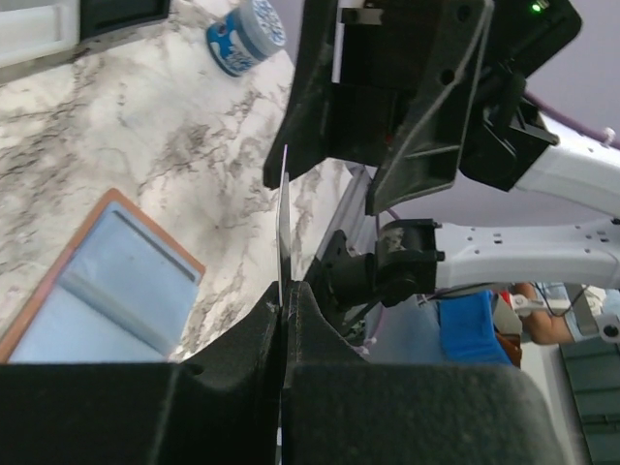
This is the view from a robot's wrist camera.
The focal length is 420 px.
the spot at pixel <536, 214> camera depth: 29 in
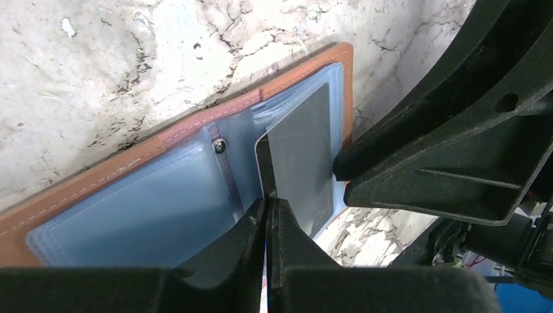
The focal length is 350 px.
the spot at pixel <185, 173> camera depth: 5 in
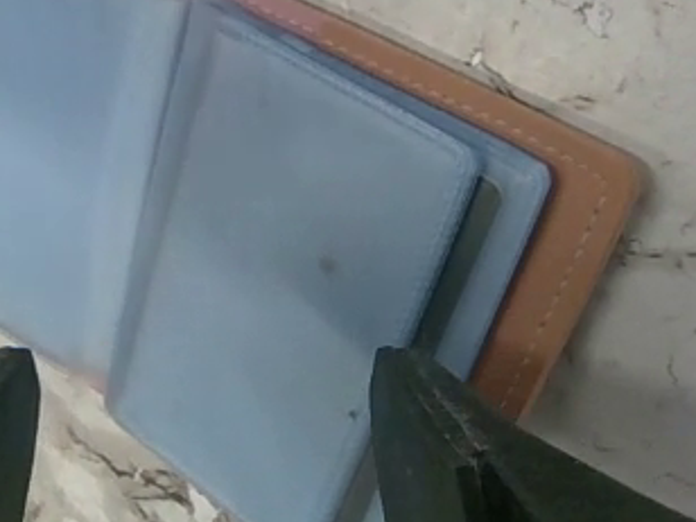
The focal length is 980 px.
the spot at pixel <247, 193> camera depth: 7 in
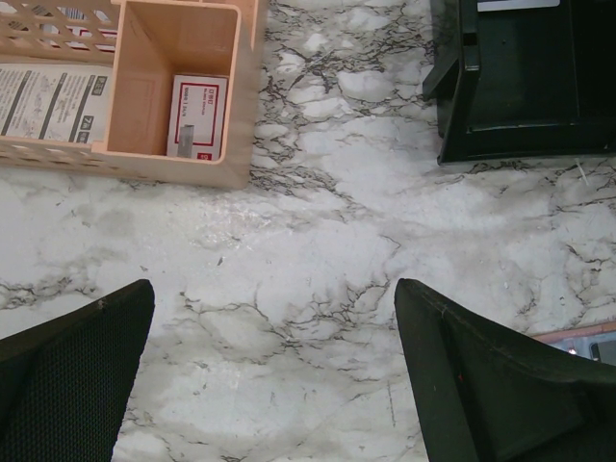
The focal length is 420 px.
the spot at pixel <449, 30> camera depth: 10 in
